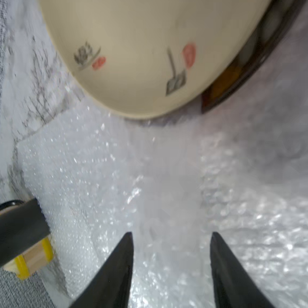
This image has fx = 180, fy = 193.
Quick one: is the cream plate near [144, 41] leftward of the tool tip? Yes
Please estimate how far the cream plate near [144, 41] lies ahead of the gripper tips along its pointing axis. Around 58 mm forward.
